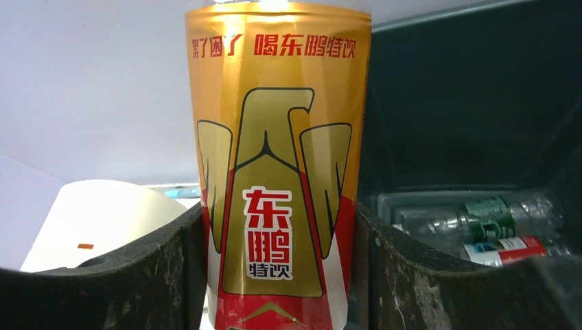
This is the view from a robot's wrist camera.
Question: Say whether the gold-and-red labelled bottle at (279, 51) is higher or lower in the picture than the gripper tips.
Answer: higher

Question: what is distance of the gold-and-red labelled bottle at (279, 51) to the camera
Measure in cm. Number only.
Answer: 8.5

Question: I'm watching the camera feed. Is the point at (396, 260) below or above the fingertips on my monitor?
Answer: below

